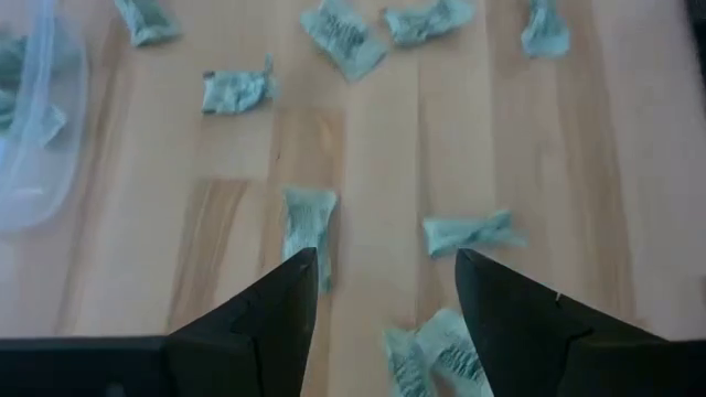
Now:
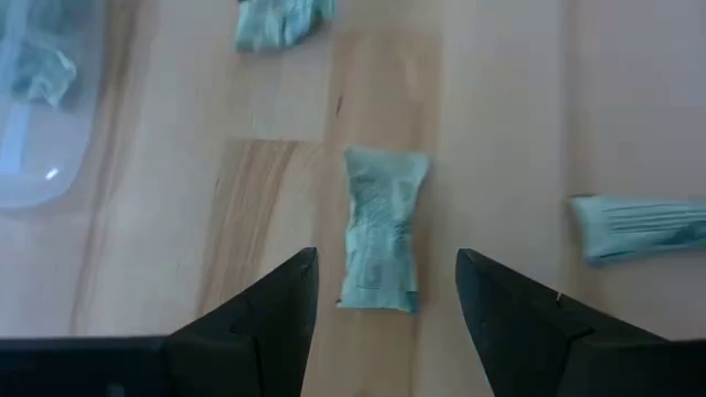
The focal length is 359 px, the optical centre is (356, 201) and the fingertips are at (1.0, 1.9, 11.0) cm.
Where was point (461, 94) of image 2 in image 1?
[357, 152]
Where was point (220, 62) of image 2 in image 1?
[187, 120]
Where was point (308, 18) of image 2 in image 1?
[257, 95]
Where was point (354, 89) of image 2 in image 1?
[288, 146]
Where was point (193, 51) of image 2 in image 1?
[166, 110]
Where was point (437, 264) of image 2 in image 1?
[342, 260]
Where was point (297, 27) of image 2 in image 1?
[248, 100]
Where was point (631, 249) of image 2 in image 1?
[449, 247]
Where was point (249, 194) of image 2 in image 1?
[213, 217]
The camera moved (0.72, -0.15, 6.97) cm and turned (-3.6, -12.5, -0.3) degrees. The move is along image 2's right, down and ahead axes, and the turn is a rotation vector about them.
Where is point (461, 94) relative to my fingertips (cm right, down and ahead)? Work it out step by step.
Same point in image 1: (357, 152)
Lens distortion: small
With the camera's turn undone = (357, 152) rotated by (3.6, 12.5, 0.3) degrees = (437, 127)
Parallax in y = 127 - 94 = 33 px
Pixels from centre = 127 - 201 = -74 px
Depth = (focal length × move down - pixels from centre × move ahead) / parallax = (359 × (-0.15) - (-74) × 6.97) / 33 = (-53.85 - (-515.78)) / 33 = 461.93 / 33 = 14.0 cm
Right of the camera = (x - centre x) × depth / focal length = (461 - 356) × 14.0 / 359 = 4.1 cm
Down from the camera = (y - centre y) × depth / focal length = (94 - 201) × 14.0 / 359 = -4.2 cm
Offset = (right, down, depth) - fingertips = (4.1, -4.2, 14.0) - (1.0, 1.9, 11.0) = (3.1, -6.1, 3.0) cm
Is that point where the fingertips would close? no
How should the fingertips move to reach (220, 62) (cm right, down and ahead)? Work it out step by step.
Same point in image 1: (187, 120)
Lens distortion: small
With the camera's turn undone = (187, 120) rotated by (3.6, 12.5, 0.3) degrees = (274, 102)
Parallax in x = 274 - 220 = 54 px
Pixels from centre = 274 - 356 = -82 px
Depth = (focal length × move right - pixels from centre × move ahead) / parallax = (359 × 0.72 - (-82) × 6.97) / 54 = (258.48 - (-571.54)) / 54 = 830.02 / 54 = 15.4 cm
Right of the camera = (x - centre x) × depth / focal length = (220 - 356) × 15.4 / 359 = -5.8 cm
Down from the camera = (y - centre y) × depth / focal length = (62 - 201) × 15.4 / 359 = -6.0 cm
Offset = (right, down, depth) - fingertips = (-5.8, -6.0, 15.4) - (1.0, 1.9, 11.0) = (-6.8, -7.9, 4.4) cm
Is that point where the fingertips would close? no
